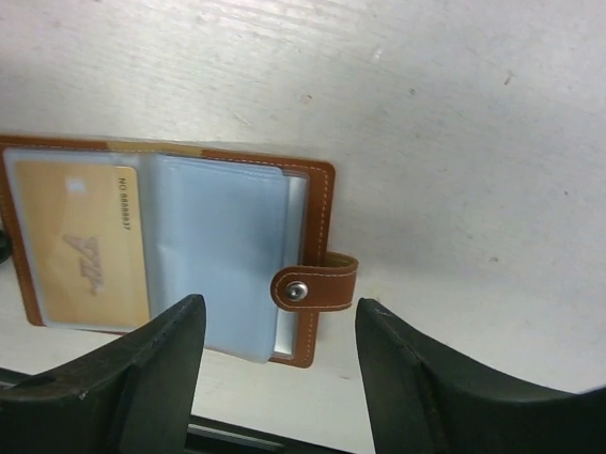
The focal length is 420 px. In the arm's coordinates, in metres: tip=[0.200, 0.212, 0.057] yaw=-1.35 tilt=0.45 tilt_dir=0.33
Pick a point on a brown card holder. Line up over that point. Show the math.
Brown card holder: at (314, 287)
Going straight down, the gripper lands at: (283, 269)
Error right in the picture ≈ 0.013 m
Error up in the picture ≈ -0.008 m
Picture right, in the arm's axes = (cos(yaw), sin(yaw)) = (cos(-1.35), sin(-1.35)) = (0.219, -0.976)
Picture up, in the arm's axes = (-sin(yaw), cos(yaw)) = (0.976, 0.219)
Move = error right × picture right + error up × picture up = 0.013 × (0.219, -0.976) + (-0.008) × (0.976, 0.219) = (-0.005, -0.014) m
New position = tip + move = (0.200, 0.212) + (-0.005, -0.014) = (0.195, 0.198) m
Length of the move = √((-0.005)² + (-0.014)²) = 0.015 m
Already lined up (within 0.02 m)? 0.015 < 0.02, so yes
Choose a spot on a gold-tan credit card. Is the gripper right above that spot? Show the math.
Gold-tan credit card: at (79, 209)
Going straight down, the gripper lands at: (283, 269)
Error right in the picture ≈ -0.098 m
Error up in the picture ≈ 0.014 m
Picture right, in the arm's axes = (cos(yaw), sin(yaw)) = (cos(-1.35), sin(-1.35)) = (0.219, -0.976)
Picture up, in the arm's axes = (-sin(yaw), cos(yaw)) = (0.976, 0.219)
Move = error right × picture right + error up × picture up = -0.098 × (0.219, -0.976) + 0.014 × (0.976, 0.219) = (-0.008, 0.099) m
New position = tip + move = (0.200, 0.212) + (-0.008, 0.099) = (0.192, 0.311) m
Length of the move = √((-0.008)² + 0.099²) = 0.099 m
Lined up (within 0.02 m)? 0.099 ≥ 0.02, so no
